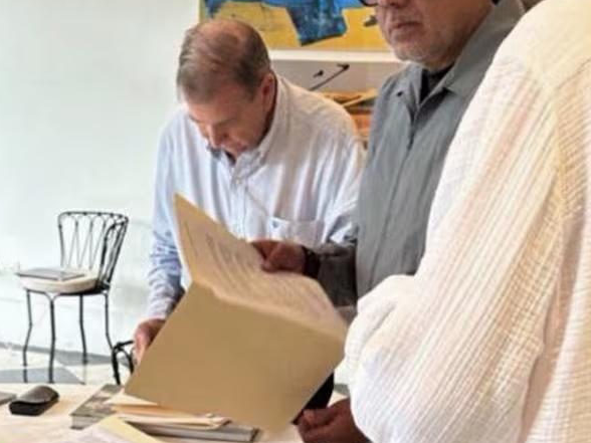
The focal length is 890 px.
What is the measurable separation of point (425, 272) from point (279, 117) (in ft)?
4.91

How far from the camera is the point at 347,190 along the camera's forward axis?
2093mm

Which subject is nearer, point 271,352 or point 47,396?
point 271,352

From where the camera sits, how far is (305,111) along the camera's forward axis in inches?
85.3

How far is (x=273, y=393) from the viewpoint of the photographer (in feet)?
3.97

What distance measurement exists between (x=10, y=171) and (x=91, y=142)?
0.53 meters

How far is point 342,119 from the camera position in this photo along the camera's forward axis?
2.19m

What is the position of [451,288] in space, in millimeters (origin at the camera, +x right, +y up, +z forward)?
(113, -49, 656)

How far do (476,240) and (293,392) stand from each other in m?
0.63

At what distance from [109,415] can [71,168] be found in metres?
3.27

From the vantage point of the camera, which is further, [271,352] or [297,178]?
[297,178]

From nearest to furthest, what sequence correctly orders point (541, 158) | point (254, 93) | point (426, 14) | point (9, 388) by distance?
1. point (541, 158)
2. point (426, 14)
3. point (9, 388)
4. point (254, 93)

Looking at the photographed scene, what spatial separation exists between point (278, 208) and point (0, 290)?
10.4ft

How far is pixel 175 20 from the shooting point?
14.1 feet

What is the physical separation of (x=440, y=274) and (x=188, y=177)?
5.33ft

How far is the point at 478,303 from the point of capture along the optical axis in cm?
64

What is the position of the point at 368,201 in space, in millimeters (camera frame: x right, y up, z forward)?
(123, 35, 1521)

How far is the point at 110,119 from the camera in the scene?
4.50 metres

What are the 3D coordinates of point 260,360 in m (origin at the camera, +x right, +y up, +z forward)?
(-0.05, -0.18, 1.16)

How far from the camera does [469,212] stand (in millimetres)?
654

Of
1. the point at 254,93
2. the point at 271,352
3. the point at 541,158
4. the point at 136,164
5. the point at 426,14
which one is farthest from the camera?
the point at 136,164

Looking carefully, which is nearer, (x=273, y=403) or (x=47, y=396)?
(x=273, y=403)

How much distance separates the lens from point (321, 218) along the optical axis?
211cm
